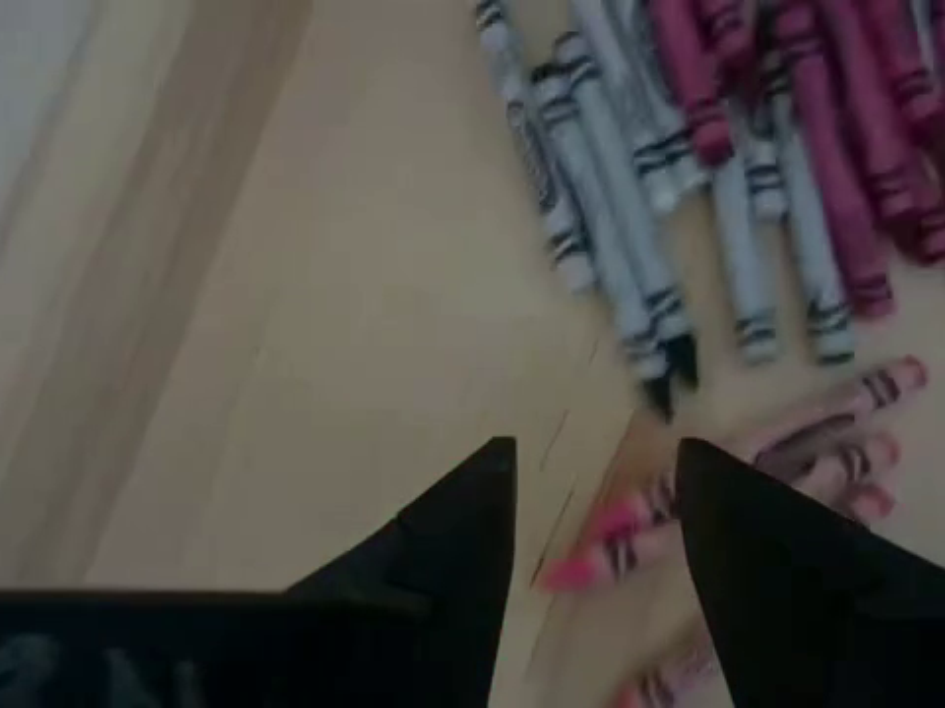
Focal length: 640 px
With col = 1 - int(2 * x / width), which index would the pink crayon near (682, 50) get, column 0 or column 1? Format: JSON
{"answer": "column 0"}
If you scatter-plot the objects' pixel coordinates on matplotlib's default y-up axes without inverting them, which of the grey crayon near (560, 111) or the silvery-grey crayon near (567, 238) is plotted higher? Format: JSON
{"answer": "the silvery-grey crayon"}
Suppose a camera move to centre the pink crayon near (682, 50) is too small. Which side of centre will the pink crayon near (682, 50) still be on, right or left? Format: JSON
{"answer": "right"}
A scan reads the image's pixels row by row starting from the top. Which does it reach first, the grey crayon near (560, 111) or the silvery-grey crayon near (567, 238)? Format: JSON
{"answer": "the grey crayon"}
